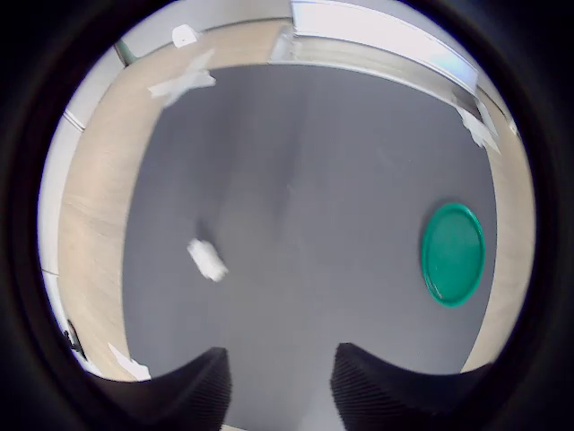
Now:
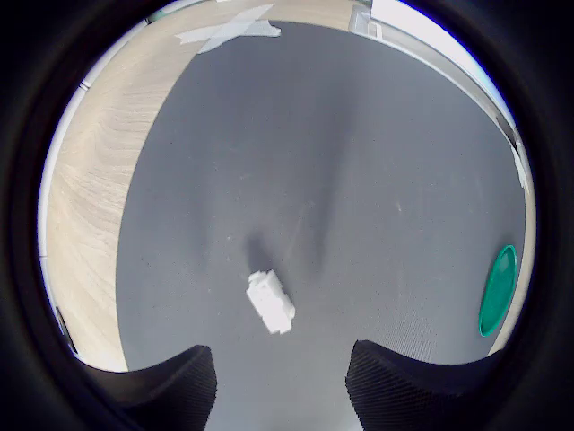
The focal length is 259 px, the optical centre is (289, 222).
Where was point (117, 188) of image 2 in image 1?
[121, 207]
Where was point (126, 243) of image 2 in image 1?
[128, 242]
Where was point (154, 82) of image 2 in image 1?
[137, 131]
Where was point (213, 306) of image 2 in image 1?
[179, 272]
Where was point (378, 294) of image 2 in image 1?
[285, 252]
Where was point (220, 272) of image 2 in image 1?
[182, 248]
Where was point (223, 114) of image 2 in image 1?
[181, 151]
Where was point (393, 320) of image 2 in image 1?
[304, 274]
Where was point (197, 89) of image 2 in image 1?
[165, 135]
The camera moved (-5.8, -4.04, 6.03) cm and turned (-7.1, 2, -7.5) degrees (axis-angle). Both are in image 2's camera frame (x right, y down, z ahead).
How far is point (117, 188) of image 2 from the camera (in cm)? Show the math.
Same point in image 1: (121, 207)
Lens distortion: too large to triangulate
Depth ≈ 13.5 cm
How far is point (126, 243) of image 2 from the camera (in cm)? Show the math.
Same point in image 1: (128, 242)
Lens distortion: too large to triangulate
Depth ≈ 13.1 cm
